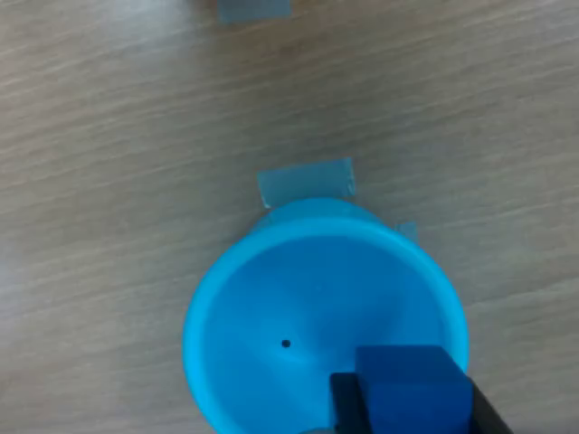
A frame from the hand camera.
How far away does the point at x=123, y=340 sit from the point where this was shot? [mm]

279 millimetres

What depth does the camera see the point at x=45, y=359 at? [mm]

283 millimetres

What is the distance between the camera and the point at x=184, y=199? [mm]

260 millimetres

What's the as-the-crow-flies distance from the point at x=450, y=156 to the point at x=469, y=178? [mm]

14 millimetres

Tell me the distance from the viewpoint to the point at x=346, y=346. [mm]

268 millimetres

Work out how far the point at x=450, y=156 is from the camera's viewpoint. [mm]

251 millimetres

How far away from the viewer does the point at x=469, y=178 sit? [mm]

253 millimetres

